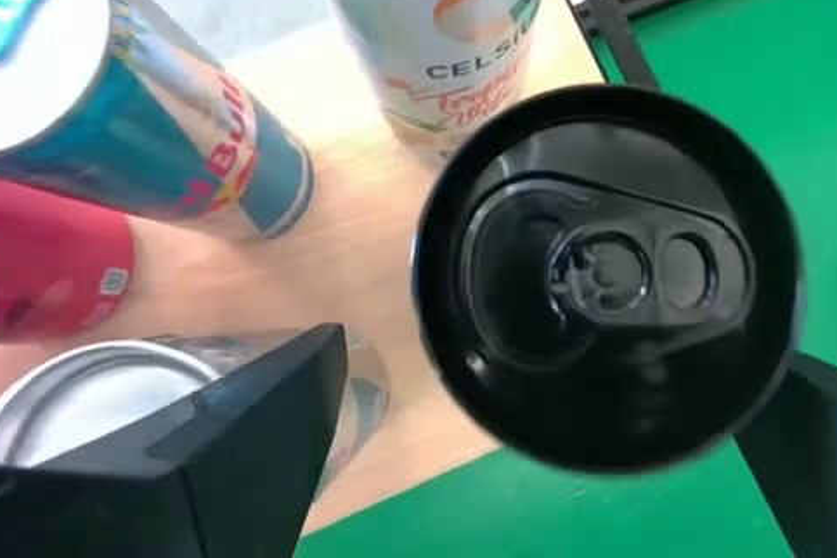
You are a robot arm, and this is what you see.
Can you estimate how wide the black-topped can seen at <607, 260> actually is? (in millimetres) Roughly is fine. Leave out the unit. 55
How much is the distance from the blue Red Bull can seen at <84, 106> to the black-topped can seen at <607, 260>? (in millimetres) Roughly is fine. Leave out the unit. 101
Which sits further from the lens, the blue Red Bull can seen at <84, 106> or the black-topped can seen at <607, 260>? blue Red Bull can
